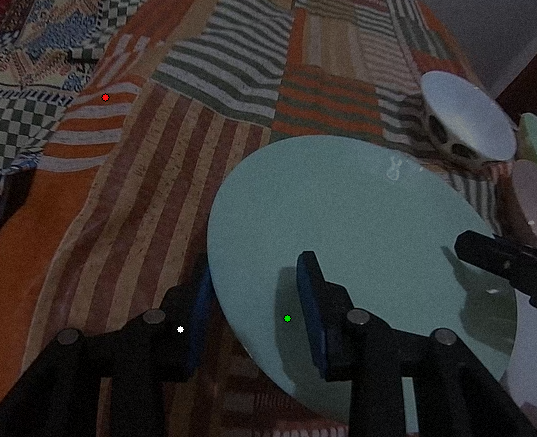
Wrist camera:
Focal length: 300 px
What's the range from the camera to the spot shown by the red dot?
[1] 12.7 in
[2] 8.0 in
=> [2] 8.0 in
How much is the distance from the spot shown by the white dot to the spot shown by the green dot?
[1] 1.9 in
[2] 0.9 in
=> [1] 1.9 in
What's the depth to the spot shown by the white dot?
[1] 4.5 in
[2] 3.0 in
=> [2] 3.0 in
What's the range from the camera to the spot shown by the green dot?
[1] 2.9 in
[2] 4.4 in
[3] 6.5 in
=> [2] 4.4 in
